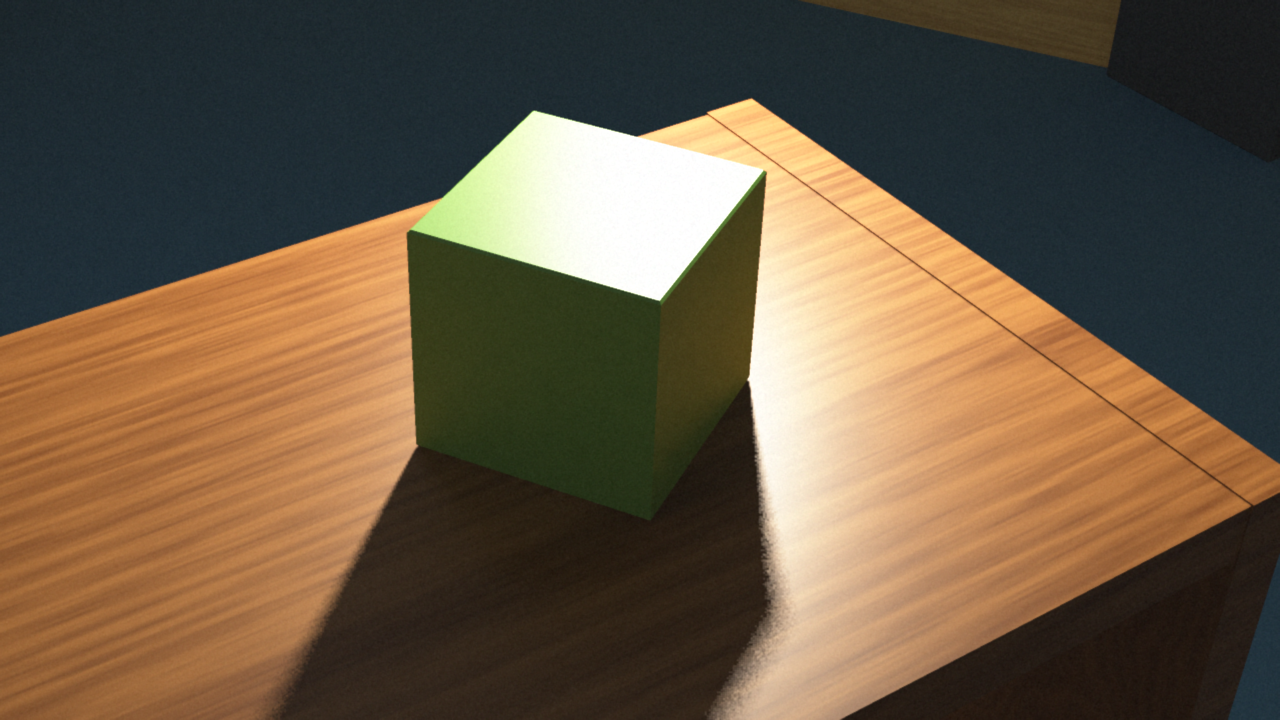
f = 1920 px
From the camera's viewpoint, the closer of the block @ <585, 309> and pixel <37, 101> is the block @ <585, 309>.
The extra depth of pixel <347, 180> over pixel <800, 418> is 7.2 ft.
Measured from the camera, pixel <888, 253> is 1.6 ft away.
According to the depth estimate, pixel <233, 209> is 8.4 ft from the camera.
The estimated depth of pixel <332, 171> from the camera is 8.7 ft.
